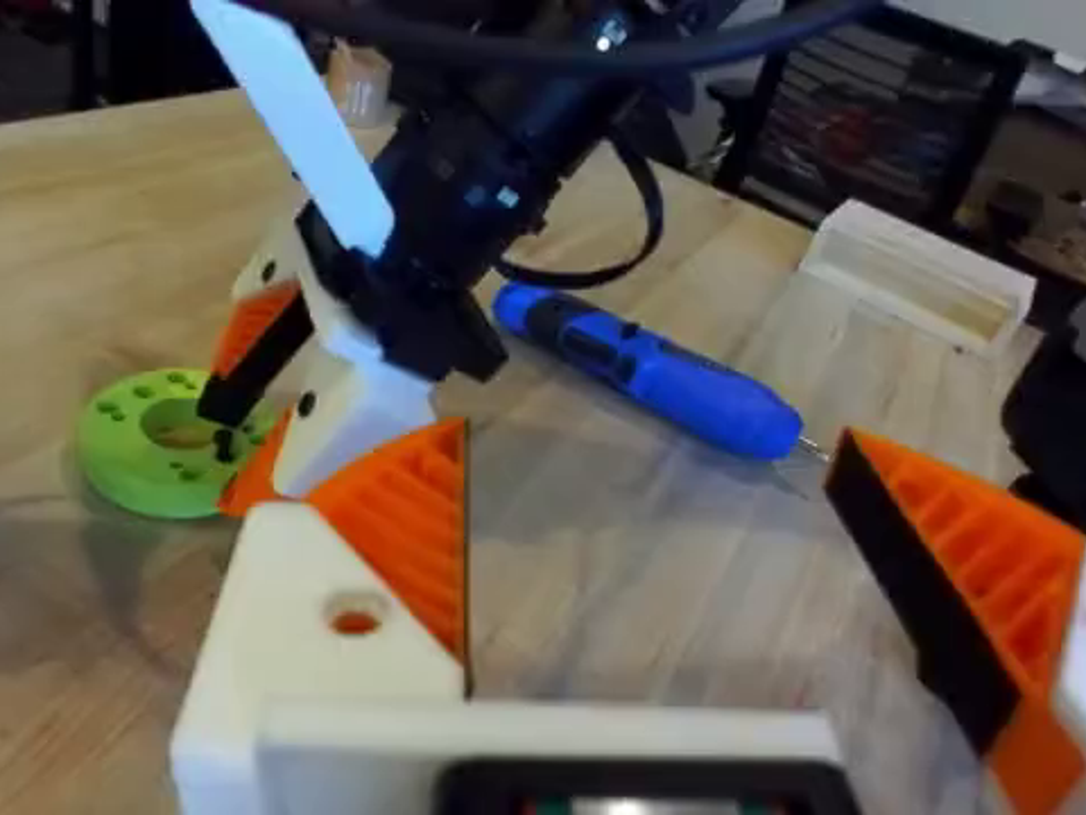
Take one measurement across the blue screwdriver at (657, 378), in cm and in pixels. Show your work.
Real size ≈ 4.3 cm
Edges: (643, 407), (674, 344)
Size in the image = sqrt((674 - 643)^2 + (407 - 344)^2) = 70 px
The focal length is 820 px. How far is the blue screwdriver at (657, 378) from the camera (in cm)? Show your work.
Distance = focal length * real size / size in the image = 820 * 4.3 / 70 = 50.4 cm
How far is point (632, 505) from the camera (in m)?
0.442
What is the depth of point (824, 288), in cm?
76.1
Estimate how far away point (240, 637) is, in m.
0.104
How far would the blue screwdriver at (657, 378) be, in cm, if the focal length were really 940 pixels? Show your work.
Distance = focal length * real size / size in the image = 940 * 4.3 / 70 = 57.7 cm
